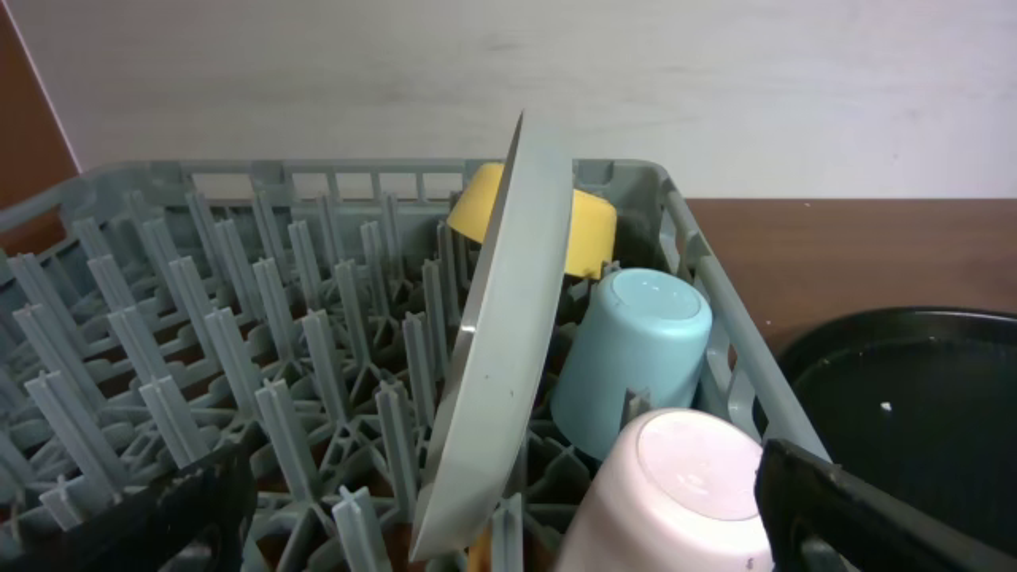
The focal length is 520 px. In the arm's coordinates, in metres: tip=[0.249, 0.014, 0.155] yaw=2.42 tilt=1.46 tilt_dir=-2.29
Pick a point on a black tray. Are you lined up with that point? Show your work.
Black tray: pixel (901, 374)
Where the gripper would land if lowered vertically: below the picture
Error right in the picture ≈ 0.267 m
Error up in the picture ≈ 0.201 m
Picture right, in the arm's axes = (cos(yaw), sin(yaw)) = (cos(2.42), sin(2.42)) = (-0.751, 0.661)
Picture up, in the arm's axes = (-sin(yaw), cos(yaw)) = (-0.661, -0.751)
Move = error right × picture right + error up × picture up = 0.267 × (-0.751, 0.661) + 0.201 × (-0.661, -0.751) = (-0.333, 0.026) m
Target = tip + move = (0.249, 0.014) + (-0.333, 0.026) = (-0.084, 0.040) m
Length of the move = √((-0.333)² + 0.026²) = 0.334 m
Lined up (within 0.02 m)? 0.334 ≥ 0.02, so no
